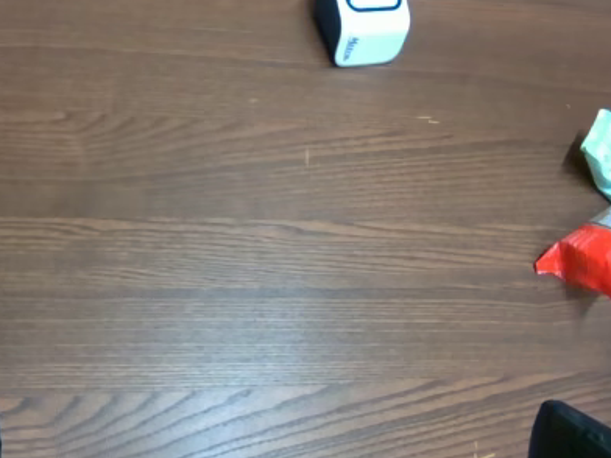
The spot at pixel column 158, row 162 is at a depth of 50.1 cm.
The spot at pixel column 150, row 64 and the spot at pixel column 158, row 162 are 12.9 cm apart.
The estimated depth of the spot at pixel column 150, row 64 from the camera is 55.3 cm.
